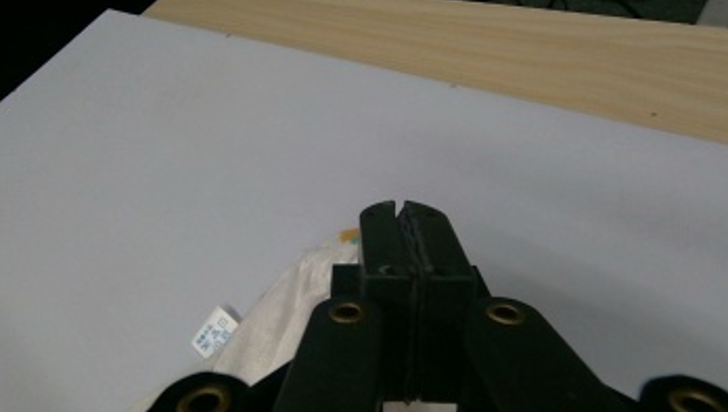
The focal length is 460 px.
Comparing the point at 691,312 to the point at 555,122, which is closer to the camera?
the point at 691,312

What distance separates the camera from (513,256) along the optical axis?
18.2 centimetres

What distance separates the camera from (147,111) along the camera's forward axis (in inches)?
12.91

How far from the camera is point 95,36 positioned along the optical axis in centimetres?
43.3

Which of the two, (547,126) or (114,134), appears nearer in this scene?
(547,126)

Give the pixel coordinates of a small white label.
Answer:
(216, 333)

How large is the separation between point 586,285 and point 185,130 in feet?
0.830

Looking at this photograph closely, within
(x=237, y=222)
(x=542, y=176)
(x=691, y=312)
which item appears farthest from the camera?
(x=237, y=222)

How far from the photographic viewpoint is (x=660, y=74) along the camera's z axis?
0.239 m

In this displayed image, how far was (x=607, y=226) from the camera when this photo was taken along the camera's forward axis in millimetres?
177

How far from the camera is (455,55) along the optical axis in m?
0.295

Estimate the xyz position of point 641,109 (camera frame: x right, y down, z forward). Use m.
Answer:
(0.139, -0.048, 0.230)

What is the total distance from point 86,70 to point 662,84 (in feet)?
1.436

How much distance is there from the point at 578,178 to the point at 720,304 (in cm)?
6.6

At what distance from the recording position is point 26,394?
8.33 inches

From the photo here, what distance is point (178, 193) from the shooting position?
266 millimetres

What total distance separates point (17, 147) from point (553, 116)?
1.300ft

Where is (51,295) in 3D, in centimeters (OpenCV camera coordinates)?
(-17.4, 5.0, 24.7)
